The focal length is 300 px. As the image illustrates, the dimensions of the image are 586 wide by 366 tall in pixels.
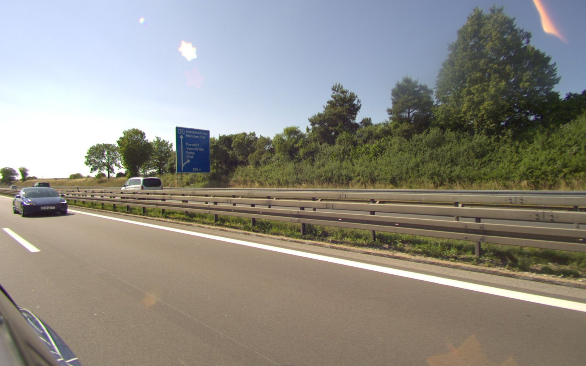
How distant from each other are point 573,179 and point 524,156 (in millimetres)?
3237

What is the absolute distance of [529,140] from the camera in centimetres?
2088

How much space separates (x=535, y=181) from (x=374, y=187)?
10.2 m

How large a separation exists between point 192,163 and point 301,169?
1757 cm

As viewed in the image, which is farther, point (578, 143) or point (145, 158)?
point (145, 158)

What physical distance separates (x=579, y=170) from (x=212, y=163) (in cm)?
3994

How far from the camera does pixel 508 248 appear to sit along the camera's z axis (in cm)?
523

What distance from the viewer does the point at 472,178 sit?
20.6 m

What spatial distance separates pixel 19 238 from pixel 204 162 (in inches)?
1380

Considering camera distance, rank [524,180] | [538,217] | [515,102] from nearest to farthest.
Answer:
[538,217], [524,180], [515,102]

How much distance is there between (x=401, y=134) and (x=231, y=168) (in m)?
23.9

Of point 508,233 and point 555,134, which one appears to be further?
point 555,134

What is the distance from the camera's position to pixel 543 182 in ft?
60.4

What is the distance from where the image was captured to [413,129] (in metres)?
27.4

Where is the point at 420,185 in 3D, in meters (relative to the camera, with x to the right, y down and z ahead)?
(9.72, 0.24, 22.40)

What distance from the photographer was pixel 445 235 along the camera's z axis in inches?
212

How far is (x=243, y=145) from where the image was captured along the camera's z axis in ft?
139

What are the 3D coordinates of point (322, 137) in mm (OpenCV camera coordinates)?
(3811, -4888, 34605)

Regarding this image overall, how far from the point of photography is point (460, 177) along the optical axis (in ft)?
68.9

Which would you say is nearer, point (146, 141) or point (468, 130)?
point (468, 130)

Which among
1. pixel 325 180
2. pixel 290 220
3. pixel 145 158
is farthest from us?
pixel 145 158

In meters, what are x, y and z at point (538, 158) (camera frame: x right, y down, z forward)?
(15.88, -1.44, 19.32)

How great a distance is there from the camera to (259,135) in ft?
151
